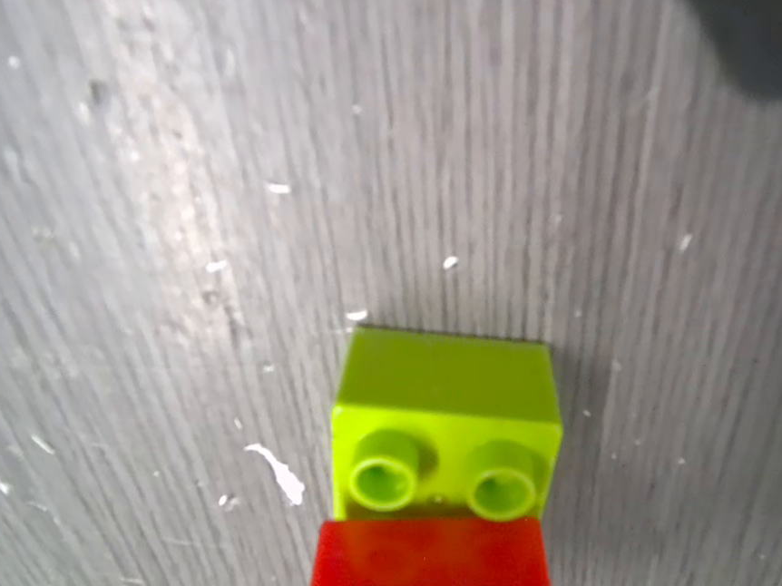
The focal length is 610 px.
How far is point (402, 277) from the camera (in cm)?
9.2
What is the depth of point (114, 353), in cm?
10.1
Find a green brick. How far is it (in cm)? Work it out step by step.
Location: (447, 405)
Opposite edges: (332, 423), (561, 424)
Size in pixels = sqrt((561 - 332)^2 + (424 - 423)^2) = 229 px
Actual size ≈ 3.1 cm
Distance from the camera = focal length * actual size / size in pixels = 610 * 3.1 / 229 = 8.3 cm
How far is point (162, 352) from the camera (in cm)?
10.1
